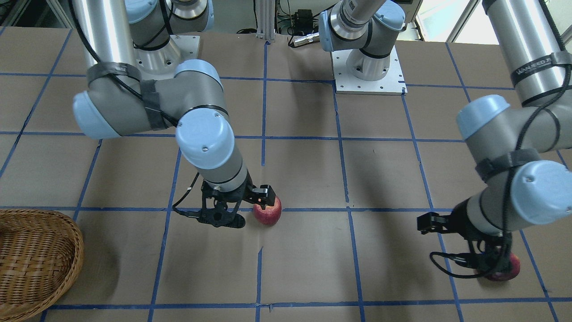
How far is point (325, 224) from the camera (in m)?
0.839
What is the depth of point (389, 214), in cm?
86.4
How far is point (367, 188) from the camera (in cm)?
90.0
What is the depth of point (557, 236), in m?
0.858
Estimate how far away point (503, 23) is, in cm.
52.9
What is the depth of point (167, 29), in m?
0.947
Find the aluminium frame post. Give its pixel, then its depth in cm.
(265, 9), 109.0 cm
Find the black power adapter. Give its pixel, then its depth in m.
(302, 20), 2.236 m
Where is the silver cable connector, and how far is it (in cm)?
(300, 40), 117.5 cm
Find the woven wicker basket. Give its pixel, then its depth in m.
(41, 252), 0.751 m
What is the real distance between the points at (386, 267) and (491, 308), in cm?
26.0
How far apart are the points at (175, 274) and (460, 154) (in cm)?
89.6
